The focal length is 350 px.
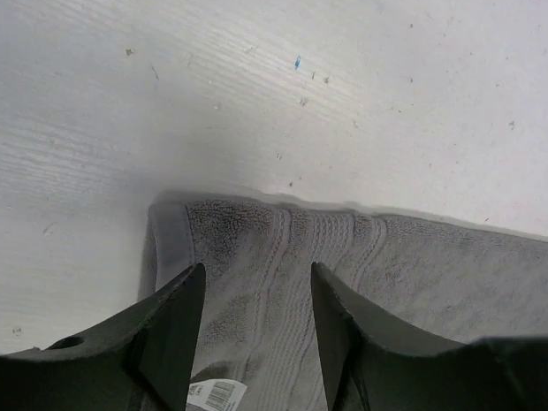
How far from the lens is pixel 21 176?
6.05 inches

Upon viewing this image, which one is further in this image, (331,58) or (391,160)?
(391,160)

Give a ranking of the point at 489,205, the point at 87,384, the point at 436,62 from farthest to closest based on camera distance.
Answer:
1. the point at 489,205
2. the point at 436,62
3. the point at 87,384

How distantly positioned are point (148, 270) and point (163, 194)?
4.5 cm

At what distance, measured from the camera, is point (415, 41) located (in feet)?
0.605

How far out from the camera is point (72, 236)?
0.170m

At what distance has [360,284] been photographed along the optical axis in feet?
0.776

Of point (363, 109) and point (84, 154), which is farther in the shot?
point (363, 109)

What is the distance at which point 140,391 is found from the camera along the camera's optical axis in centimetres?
7.3

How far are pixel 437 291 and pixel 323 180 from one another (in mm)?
142

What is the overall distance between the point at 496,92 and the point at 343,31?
4.44 inches

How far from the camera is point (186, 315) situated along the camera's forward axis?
0.112 metres

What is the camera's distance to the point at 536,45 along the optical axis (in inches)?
8.16

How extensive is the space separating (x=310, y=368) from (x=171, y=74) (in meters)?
0.215

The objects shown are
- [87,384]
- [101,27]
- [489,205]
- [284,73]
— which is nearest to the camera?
[87,384]

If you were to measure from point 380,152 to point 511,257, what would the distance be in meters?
0.167

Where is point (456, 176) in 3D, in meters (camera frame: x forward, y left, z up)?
(0.227, -0.122, 0.019)

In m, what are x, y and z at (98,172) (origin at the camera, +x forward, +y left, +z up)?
(0.163, 0.083, 0.015)

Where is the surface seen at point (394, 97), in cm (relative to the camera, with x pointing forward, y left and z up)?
(19.3, -6.8, 6.1)

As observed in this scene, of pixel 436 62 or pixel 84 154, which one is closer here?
pixel 84 154

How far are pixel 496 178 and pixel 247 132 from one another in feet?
0.599

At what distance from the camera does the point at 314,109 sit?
18.2 centimetres

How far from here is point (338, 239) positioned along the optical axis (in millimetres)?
215
